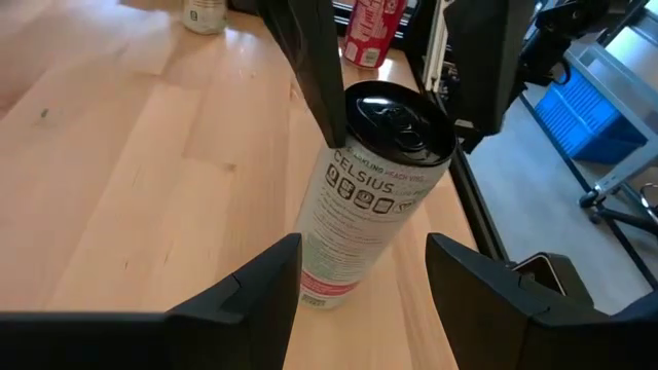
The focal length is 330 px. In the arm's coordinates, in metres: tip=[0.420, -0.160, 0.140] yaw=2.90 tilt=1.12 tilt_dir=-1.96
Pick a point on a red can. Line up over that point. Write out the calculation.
Red can: pixel (375, 19)
Going straight down, the gripper lands at: (284, 365)
Error right in the picture ≈ 0.059 m
Error up in the picture ≈ 0.377 m
Picture right, in the arm's axes = (cos(yaw), sin(yaw)) = (cos(2.90), sin(2.90)) = (-0.971, 0.239)
Picture up, in the arm's axes = (-sin(yaw), cos(yaw)) = (-0.239, -0.971)
Move = error right * picture right + error up * picture up = 0.059 * (-0.971, 0.239) + 0.377 * (-0.239, -0.971) = (-0.147, -0.352) m
New position = tip + move = (0.420, -0.160) + (-0.147, -0.352) = (0.273, -0.512) m
Length of the move = sqrt((-0.147)^2 + (-0.352)^2) = 0.381 m
Lined up to begin with (within 0.02 m)? 0.381 >= 0.02, so no
